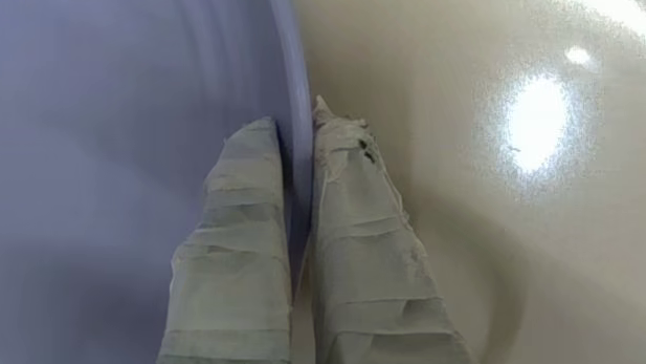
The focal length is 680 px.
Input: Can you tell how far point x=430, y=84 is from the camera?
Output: 13.8 cm
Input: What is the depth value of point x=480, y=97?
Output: 14.0 cm
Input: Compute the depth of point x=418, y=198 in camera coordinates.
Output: 14.8 cm
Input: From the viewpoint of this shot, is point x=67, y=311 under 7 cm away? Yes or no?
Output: no
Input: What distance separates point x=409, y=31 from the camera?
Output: 13.4 cm
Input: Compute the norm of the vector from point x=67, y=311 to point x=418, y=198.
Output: 8.2 cm
